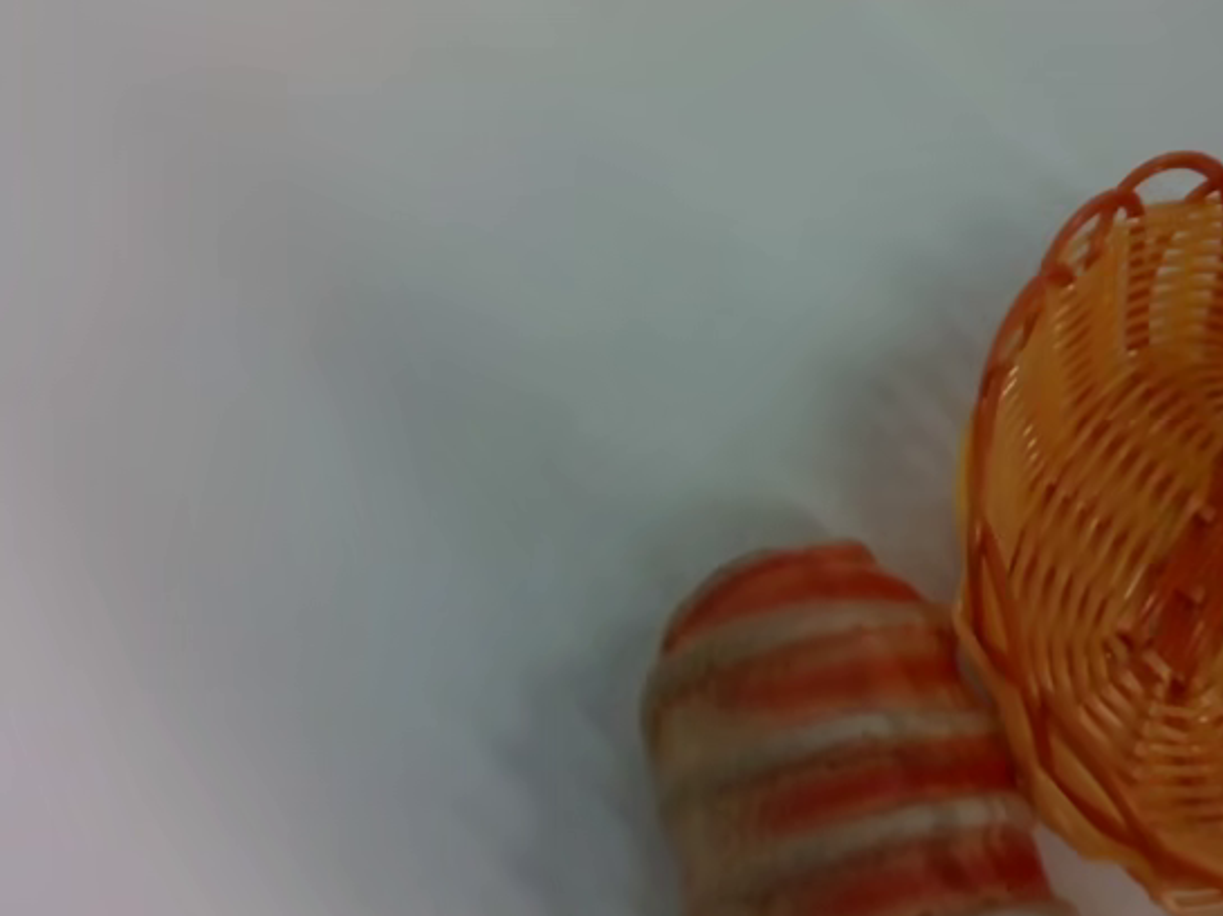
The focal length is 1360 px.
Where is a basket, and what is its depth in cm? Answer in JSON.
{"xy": [1212, 573], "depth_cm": 28.2}
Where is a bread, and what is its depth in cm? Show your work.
Position in the image: (865, 822)
Edge pixels: (682, 910), (1013, 777)
Span in the image = sqrt((1013 - 682)^2 + (910 - 777)^2) = 357 px
Real span: about 5.9 cm
Depth = focal length * real span / span in the image = 1360 * 5.9 / 357 = 22.5 cm
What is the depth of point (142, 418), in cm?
24.5
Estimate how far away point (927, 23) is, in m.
0.36
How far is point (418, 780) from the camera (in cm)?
23.0
